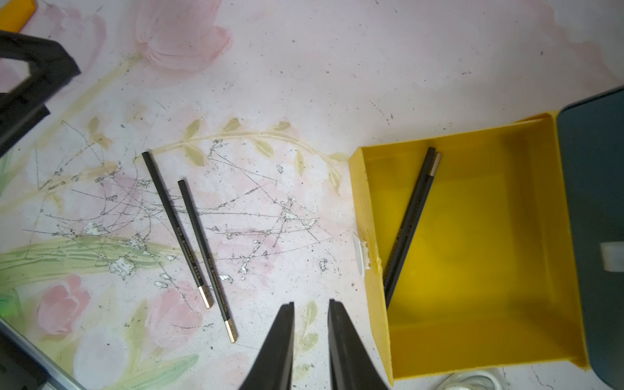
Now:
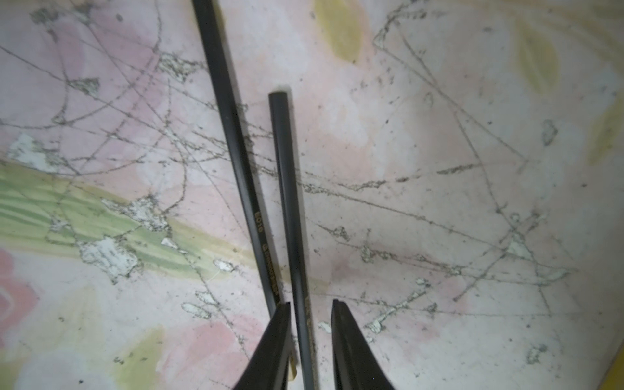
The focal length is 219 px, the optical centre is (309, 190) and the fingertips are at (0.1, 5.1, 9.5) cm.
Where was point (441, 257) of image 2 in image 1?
[260, 228]
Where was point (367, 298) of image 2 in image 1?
[235, 256]
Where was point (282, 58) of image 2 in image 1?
[179, 171]
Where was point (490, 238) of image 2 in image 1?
[276, 214]
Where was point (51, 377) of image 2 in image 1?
[93, 345]
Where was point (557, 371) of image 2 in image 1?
[338, 272]
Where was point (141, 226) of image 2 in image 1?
[134, 248]
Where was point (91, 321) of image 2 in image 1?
[113, 304]
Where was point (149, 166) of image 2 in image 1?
[136, 222]
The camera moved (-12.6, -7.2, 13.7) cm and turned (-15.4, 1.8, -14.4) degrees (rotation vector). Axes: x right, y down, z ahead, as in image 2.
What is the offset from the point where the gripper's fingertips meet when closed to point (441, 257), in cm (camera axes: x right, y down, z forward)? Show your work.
Match in image 1: (260, 228)
Lens distortion: small
Without the rotation = (260, 228) rotated by (15.4, -1.8, 14.4) degrees = (252, 155)
Shift in x = 252 − 441 = -189 px
Pixels from centre = 252 − 309 = -57 px
Depth = (focal length × move right − pixels from centre × move ahead) / shift = (219 × (-12.6) − (-57) × 13.7) / (-189) = (-2759.4 − (-780.9)) / (-189) = -1978.5 / (-189) = 10.5 cm
Right of the camera ≈ 6.4 cm
Down from the camera ≈ 3.0 cm
From the fingertips = (right, down, depth) − fingertips = (6.4, 3.0, 10.5) − (0.1, 5.1, 9.5) = (6.3, -2.1, 1.0) cm
Would closing now pinch that exact spot? no
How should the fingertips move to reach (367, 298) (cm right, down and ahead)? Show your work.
Match in image 1: (235, 256)
Lens distortion: small
Without the rotation = (235, 256) rotated by (15.4, -1.8, 14.4) degrees = (223, 176)
Shift in x = 223 − 367 = -144 px
Pixels from centre = 223 − 309 = -86 px
Depth = (focal length × move right − pixels from centre × move ahead) / shift = (219 × (-12.6) − (-86) × 13.7) / (-144) = (-2759.4 − (-1178.2)) / (-144) = -1581.2 / (-144) = 11.0 cm
Right of the camera ≈ 2.9 cm
Down from the camera ≈ 5.0 cm
From the fingertips = (right, down, depth) − fingertips = (2.9, 5.0, 11.0) − (0.1, 5.1, 9.5) = (2.8, -0.1, 1.5) cm
Would closing now pinch that exact spot? maybe
